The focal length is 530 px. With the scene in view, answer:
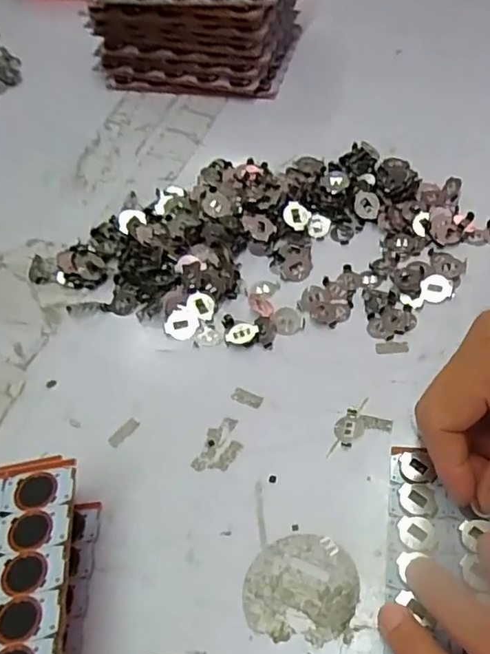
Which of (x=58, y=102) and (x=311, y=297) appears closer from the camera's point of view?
(x=311, y=297)

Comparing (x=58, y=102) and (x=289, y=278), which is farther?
(x=58, y=102)

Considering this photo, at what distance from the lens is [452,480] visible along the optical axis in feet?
0.75

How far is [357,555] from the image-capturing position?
9.23 inches

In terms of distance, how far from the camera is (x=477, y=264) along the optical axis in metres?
0.35

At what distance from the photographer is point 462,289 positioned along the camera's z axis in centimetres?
33.1

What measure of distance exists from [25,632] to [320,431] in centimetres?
16.2

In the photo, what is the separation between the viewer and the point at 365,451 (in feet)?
0.89

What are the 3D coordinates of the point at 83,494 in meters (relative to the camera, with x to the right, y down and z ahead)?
(-0.081, 0.093, 0.290)

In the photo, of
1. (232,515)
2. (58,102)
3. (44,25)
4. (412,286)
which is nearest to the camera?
(232,515)

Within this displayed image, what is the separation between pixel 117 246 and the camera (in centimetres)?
41.2

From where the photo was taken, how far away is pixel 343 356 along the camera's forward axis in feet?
1.04

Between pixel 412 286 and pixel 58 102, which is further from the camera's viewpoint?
pixel 58 102

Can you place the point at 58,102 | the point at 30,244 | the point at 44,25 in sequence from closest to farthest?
the point at 30,244 < the point at 58,102 < the point at 44,25

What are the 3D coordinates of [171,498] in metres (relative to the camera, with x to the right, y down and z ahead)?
(-0.036, 0.094, 0.280)

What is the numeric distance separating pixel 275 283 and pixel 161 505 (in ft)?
0.54

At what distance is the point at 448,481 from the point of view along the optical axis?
9.10 inches

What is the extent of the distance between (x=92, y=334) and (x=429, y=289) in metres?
0.21

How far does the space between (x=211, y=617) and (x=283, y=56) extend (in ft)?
1.59

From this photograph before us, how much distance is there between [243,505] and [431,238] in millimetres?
221

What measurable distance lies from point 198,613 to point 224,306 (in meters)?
0.19

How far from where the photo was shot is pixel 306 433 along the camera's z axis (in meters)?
0.29

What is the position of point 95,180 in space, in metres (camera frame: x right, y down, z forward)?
(-0.103, -0.097, 0.479)
